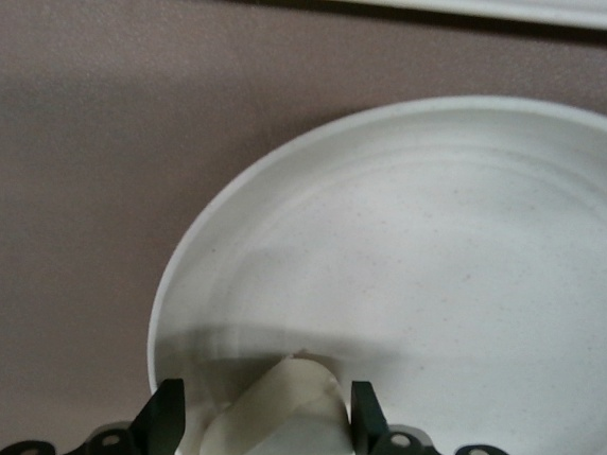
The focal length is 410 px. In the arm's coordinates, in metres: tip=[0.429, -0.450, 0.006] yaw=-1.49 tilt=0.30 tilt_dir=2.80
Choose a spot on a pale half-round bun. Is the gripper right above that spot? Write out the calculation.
Pale half-round bun: pixel (279, 435)
Going straight down, the gripper lands at: (266, 414)
Offset right in the picture: about 0.009 m
Offset up in the picture: about 0.016 m (measured parallel to the ground, though from here the point appears below the landing spot)
Picture right, in the arm's axes = (cos(yaw), sin(yaw)) = (cos(-1.49), sin(-1.49)) = (0.081, -0.997)
Picture up, in the arm's axes = (-sin(yaw), cos(yaw)) = (0.997, 0.081)
Move = offset right * picture right + offset up * picture up = 0.009 * (0.081, -0.997) + 0.016 * (0.997, 0.081) = (0.017, -0.008) m
New position = tip + move = (0.429, -0.450) + (0.017, -0.008) = (0.446, -0.458) m
Length of the move = sqrt(0.017^2 + (-0.008)^2) = 0.019 m
Lined up (within 0.02 m)? 0.019 < 0.02, so yes
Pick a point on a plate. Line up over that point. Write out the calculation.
Plate: pixel (437, 266)
Going straight down, the gripper lands at: (266, 414)
Offset right in the picture: about 0.061 m
Offset up in the picture: about 0.062 m
Picture right, in the arm's axes = (cos(yaw), sin(yaw)) = (cos(-1.49), sin(-1.49)) = (0.081, -0.997)
Picture up, in the arm's axes = (-sin(yaw), cos(yaw)) = (0.997, 0.081)
Move = offset right * picture right + offset up * picture up = 0.061 * (0.081, -0.997) + 0.062 * (0.997, 0.081) = (0.067, -0.056) m
New position = tip + move = (0.429, -0.450) + (0.067, -0.056) = (0.496, -0.506) m
Length of the move = sqrt(0.067^2 + (-0.056)^2) = 0.087 m
Lined up to begin with (within 0.02 m)? 0.087 >= 0.02, so no
